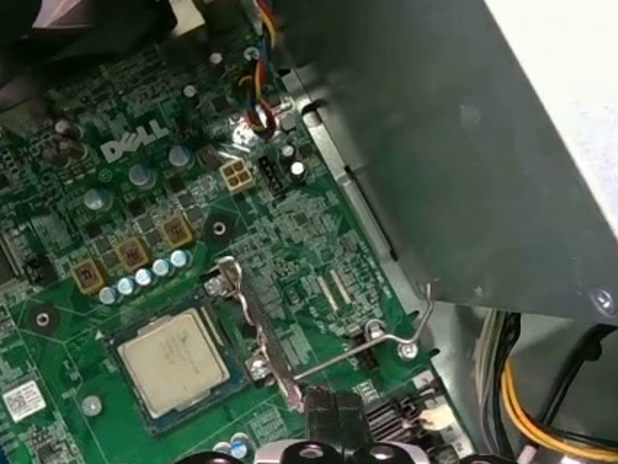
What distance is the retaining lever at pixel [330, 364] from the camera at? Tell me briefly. Looks like 22.5 cm.
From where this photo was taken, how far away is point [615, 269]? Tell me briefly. About 9.4 cm.
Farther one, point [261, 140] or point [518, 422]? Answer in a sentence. My answer is point [261, 140].
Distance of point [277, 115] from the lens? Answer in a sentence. It's about 23.1 cm away.
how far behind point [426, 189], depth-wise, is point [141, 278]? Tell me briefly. Around 5.1 cm deeper.
